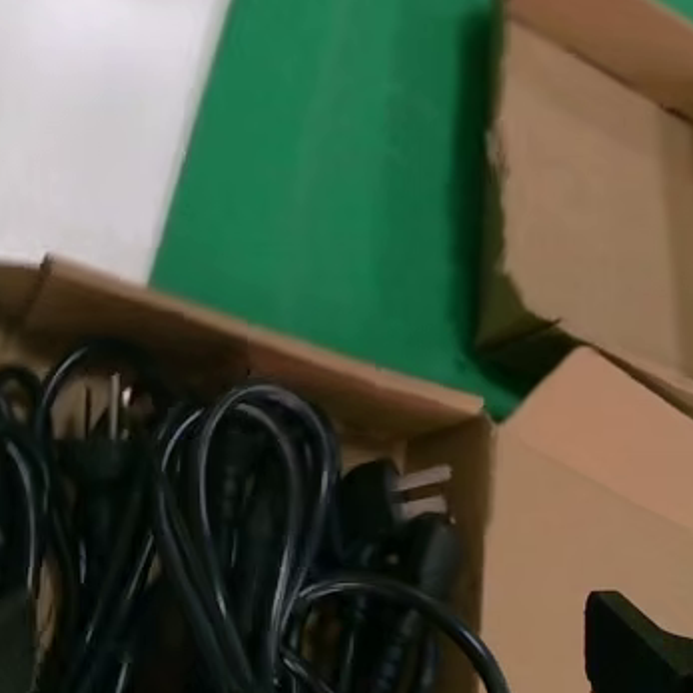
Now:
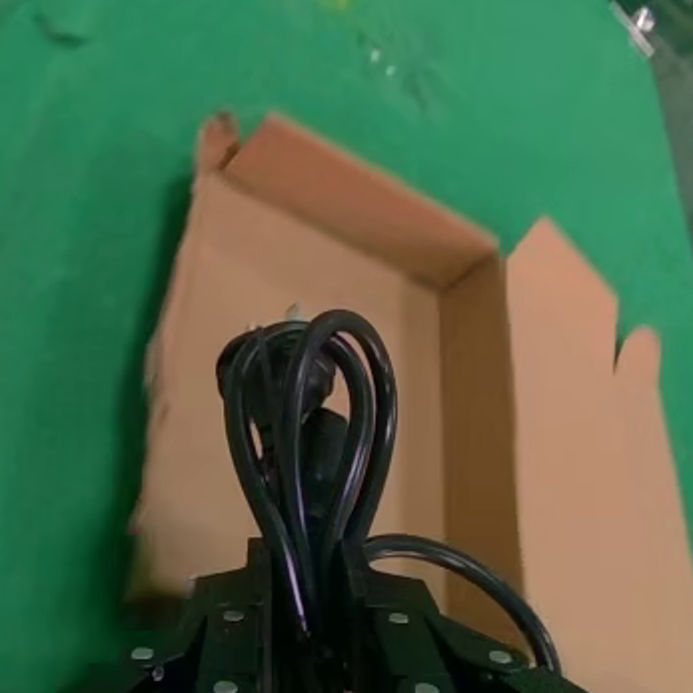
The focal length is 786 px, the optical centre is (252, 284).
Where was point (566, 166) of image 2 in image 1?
out of view
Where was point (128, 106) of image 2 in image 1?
out of view
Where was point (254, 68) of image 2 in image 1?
out of view
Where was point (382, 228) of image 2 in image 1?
[649, 59]
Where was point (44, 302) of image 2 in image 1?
[383, 110]
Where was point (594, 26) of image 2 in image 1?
out of view
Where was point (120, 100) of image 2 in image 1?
out of view
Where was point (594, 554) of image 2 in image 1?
out of view
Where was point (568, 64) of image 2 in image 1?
out of view
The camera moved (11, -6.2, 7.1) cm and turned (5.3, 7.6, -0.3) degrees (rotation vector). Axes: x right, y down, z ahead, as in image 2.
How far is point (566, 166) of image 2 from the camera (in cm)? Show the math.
Same point in image 1: out of view, so can't triangulate
Estimated depth ≈ 68.2 cm
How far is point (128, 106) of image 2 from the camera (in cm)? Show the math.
Same point in image 1: out of view, so can't triangulate
Estimated depth ≈ 43.9 cm
